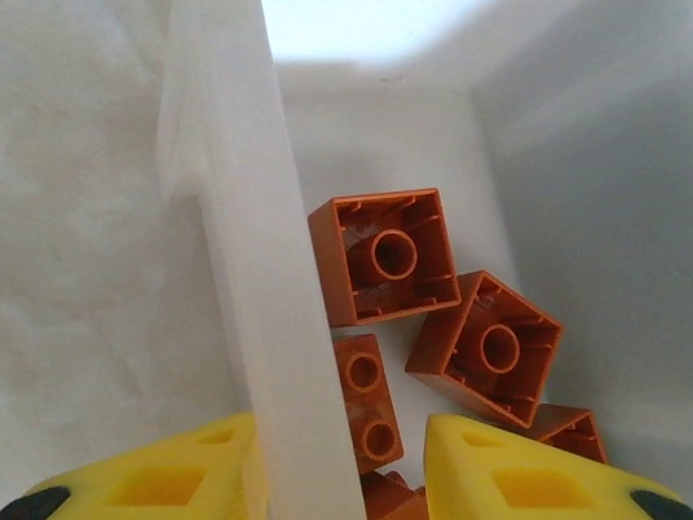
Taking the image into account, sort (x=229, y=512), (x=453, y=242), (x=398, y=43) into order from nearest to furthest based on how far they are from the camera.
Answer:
(x=229, y=512), (x=398, y=43), (x=453, y=242)

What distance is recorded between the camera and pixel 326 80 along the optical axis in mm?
154

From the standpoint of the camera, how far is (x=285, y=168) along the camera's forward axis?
7.2 centimetres

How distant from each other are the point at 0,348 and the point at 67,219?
3.3cm

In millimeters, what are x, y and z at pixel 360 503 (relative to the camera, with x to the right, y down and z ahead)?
(2, 32, 66)

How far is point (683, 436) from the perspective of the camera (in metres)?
0.13

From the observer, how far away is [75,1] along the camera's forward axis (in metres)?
0.13

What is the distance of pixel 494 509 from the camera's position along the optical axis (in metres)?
0.06

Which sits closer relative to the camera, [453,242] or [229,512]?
[229,512]

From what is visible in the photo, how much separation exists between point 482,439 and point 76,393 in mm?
94

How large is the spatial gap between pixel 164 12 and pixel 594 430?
0.17 m

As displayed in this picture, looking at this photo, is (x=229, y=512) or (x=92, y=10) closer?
(x=229, y=512)

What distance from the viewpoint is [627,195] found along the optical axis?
139mm

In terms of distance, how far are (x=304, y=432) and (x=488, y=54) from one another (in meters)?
0.14

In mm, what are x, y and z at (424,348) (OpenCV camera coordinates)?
(23, 26, 148)

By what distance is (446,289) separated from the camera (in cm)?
13.9

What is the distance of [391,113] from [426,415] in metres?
0.10

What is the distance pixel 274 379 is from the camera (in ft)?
0.22

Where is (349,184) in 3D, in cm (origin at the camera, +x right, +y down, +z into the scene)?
(0.1, -2.3, 15.5)

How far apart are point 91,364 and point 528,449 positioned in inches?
3.93

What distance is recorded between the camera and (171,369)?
0.423 ft

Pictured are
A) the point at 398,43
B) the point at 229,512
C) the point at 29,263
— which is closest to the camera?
the point at 229,512

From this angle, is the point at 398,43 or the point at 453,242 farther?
the point at 453,242
